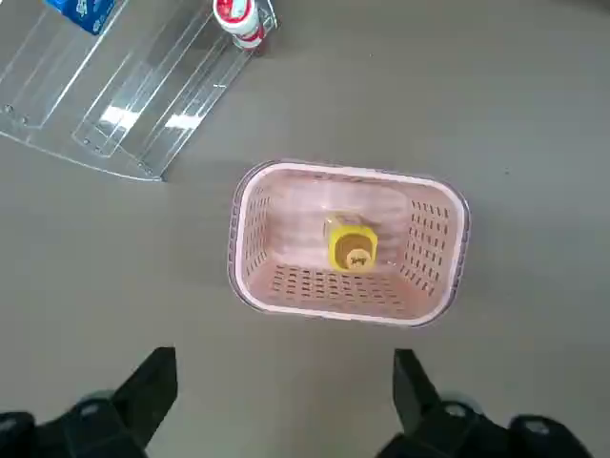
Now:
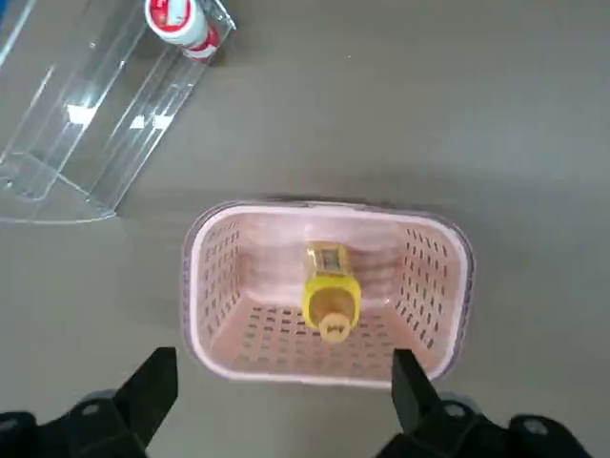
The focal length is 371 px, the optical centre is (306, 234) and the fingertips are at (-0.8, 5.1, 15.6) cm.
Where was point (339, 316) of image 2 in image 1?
[361, 251]
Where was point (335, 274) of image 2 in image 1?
[356, 225]
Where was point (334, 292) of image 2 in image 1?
[355, 237]
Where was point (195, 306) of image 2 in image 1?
[241, 246]
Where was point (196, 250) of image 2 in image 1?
[245, 198]
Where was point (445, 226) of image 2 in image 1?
[448, 188]
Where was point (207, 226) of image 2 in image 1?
[256, 178]
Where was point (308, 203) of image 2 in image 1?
[336, 165]
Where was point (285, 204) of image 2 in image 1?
[320, 164]
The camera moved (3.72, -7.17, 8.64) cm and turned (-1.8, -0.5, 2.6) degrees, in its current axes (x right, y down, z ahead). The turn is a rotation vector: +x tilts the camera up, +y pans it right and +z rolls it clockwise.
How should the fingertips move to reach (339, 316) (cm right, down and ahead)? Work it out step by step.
In image 1: (361, 251)
Lens distortion: small
Without the rotation = (361, 251) rotated by (1.8, 0.5, -2.6) degrees = (365, 237)
Shift in y = 237 - 316 = -79 px
Pixels from centre = 237 - 234 = 3 px
Depth = (focal length * move down - pixels from centre * move ahead) / shift = (371 * (-7.17) - 3 * 8.64) / (-79) = (-2660.07 - 25.92) / (-79) = -2685.99 / (-79) = 34.0 cm
Right of the camera = (x - centre x) * depth / focal length = (339 - 306) * 34.0 / 371 = 3.0 cm
Down from the camera = (y - centre y) * depth / focal length = (316 - 234) * 34.0 / 371 = 7.5 cm
From the fingertips = (right, down, depth) - fingertips = (3.0, 7.5, 34.0) - (-0.8, 5.1, 15.6) = (3.8, 2.4, 18.4) cm
Between the fingers? no
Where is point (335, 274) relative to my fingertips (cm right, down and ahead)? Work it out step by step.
In image 1: (356, 225)
Lens distortion: small
Without the rotation = (356, 225) rotated by (1.8, 0.5, -2.6) degrees = (359, 211)
Shift in y = 211 - 274 = -63 px
Pixels from centre = 211 - 234 = -23 px
Depth = (focal length * move down - pixels from centre * move ahead) / shift = (371 * (-7.17) - (-23) * 8.64) / (-63) = (-2660.07 - (-198.72)) / (-63) = -2461.35 / (-63) = 39.1 cm
Right of the camera = (x - centre x) * depth / focal length = (335 - 306) * 39.1 / 371 = 3.1 cm
Down from the camera = (y - centre y) * depth / focal length = (274 - 234) * 39.1 / 371 = 4.2 cm
From the fingertips = (right, down, depth) - fingertips = (3.1, 4.2, 39.1) - (-0.8, 5.1, 15.6) = (3.9, -0.9, 23.5) cm
Between the fingers? no
